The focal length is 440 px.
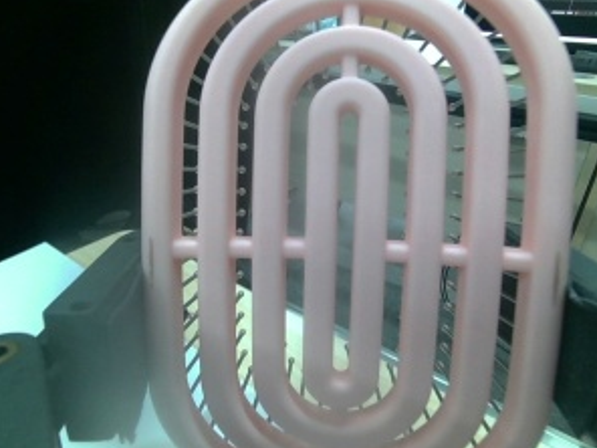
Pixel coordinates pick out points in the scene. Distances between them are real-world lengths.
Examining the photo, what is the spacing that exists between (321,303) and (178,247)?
27 mm

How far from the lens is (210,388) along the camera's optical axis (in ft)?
0.255

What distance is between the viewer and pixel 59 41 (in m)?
1.175

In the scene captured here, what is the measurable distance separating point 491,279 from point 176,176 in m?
0.057

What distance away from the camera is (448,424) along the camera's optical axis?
7.5cm

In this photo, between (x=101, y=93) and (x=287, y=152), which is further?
(x=101, y=93)

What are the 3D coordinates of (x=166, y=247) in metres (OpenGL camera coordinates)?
(-0.023, -0.004, -0.078)

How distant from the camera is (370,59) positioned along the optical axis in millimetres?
71

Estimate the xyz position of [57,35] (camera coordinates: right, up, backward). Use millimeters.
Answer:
(-653, 511, -1169)

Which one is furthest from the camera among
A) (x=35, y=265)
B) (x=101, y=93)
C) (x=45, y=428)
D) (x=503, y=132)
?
(x=101, y=93)

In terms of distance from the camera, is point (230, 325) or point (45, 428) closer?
point (45, 428)

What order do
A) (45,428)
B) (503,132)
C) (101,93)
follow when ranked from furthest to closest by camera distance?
(101,93) → (503,132) → (45,428)

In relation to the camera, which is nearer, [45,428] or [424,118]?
[45,428]

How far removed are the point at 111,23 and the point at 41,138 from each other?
0.392 m

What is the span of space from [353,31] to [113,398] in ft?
0.228

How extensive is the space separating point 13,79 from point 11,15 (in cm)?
15.6

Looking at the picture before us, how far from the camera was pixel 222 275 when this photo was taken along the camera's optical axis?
7.7cm

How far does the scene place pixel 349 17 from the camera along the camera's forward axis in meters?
0.072

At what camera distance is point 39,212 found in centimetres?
124.4

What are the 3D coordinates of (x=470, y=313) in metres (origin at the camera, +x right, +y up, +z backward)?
(0.029, -0.015, -0.073)

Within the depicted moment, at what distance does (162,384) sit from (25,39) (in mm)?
1338

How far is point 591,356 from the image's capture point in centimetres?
6.8

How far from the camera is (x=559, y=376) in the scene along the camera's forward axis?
7.5 centimetres
